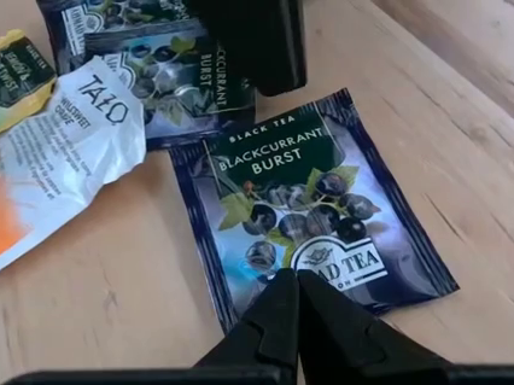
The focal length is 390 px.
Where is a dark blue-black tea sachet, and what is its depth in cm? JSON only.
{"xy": [296, 200], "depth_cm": 10.5}
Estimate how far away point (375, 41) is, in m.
0.139
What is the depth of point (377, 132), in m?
0.120
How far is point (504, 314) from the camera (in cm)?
9.2
